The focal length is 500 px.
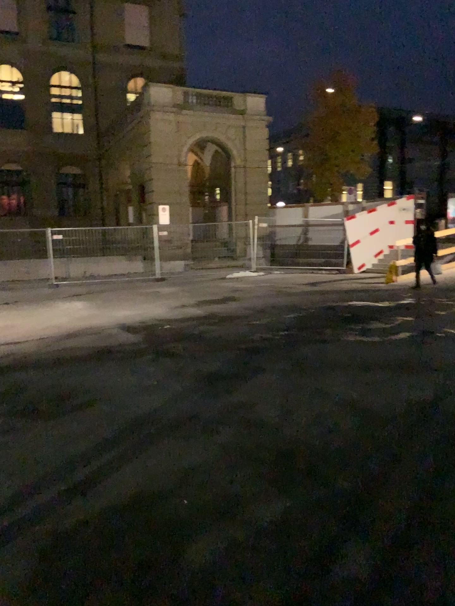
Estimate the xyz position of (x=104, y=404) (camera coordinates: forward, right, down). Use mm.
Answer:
(4484, -1088, 966)

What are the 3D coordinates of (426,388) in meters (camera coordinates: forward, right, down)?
(4.48, 1.78, 0.82)

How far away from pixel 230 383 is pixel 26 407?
188 cm

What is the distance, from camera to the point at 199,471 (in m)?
3.19

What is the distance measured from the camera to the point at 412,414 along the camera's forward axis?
3922 mm

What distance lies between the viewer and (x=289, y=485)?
296 centimetres

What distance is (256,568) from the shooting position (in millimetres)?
2262

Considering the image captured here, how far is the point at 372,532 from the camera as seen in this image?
2.46 m

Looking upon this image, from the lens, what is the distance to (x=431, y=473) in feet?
9.87

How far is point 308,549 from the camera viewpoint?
2.34 m

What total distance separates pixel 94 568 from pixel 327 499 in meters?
1.25

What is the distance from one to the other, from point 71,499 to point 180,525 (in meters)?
0.73

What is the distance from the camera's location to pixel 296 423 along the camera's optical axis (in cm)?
388

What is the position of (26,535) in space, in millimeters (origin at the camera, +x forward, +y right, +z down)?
(2580, -1027, 1224)

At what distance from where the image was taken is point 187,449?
11.5ft

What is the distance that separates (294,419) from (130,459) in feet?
4.33
